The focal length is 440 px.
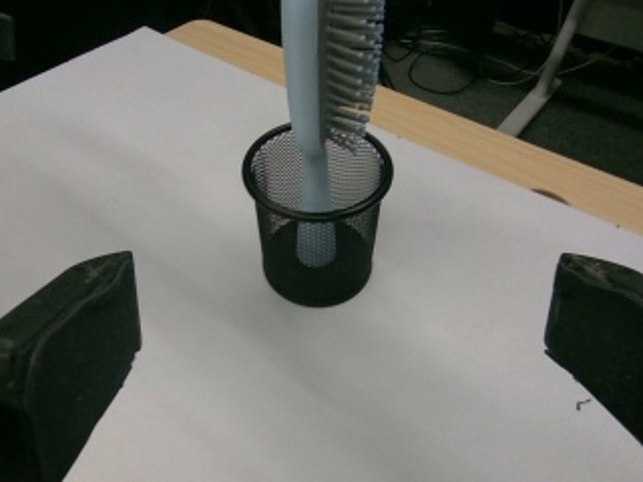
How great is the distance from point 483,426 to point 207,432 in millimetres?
163

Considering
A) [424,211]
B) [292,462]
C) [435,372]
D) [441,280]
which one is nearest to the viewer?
[292,462]

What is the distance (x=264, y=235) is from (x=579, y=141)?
1.523m

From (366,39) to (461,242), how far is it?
0.212 m

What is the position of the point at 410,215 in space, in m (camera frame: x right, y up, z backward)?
(0.074, 0.021, -0.368)

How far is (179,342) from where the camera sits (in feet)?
0.957

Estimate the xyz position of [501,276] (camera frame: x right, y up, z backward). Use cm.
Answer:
(13.4, -2.6, -33.1)

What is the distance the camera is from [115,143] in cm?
42.4

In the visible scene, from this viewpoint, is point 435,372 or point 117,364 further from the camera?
point 435,372

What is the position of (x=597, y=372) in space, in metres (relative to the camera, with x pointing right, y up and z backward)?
(0.049, -0.023, -0.080)

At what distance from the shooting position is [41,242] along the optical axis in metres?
0.344

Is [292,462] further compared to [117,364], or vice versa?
[292,462]

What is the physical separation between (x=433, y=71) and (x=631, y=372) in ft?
6.036

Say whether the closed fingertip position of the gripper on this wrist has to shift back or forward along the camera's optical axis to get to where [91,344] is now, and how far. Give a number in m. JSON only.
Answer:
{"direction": "back", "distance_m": 0.044}

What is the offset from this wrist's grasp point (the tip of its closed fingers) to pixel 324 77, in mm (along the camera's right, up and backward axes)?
(-3, 78, -78)

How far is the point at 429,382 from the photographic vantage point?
0.279 meters

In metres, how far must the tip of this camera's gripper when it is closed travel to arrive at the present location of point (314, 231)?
0.135

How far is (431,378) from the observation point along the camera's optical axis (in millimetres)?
281

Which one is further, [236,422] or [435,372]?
[435,372]

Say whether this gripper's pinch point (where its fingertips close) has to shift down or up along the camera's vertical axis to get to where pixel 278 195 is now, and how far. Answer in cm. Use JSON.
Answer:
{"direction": "up", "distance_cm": 4.0}

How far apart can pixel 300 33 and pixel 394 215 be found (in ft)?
0.708

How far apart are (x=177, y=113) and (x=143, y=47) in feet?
0.534

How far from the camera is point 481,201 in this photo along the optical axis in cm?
38.0

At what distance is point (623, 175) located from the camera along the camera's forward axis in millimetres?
1374

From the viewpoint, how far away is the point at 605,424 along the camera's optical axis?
0.265 m

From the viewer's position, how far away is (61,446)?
0.062m

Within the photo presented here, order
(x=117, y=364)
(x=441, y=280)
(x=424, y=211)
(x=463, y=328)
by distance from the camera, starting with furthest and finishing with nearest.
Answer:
(x=424, y=211), (x=441, y=280), (x=463, y=328), (x=117, y=364)
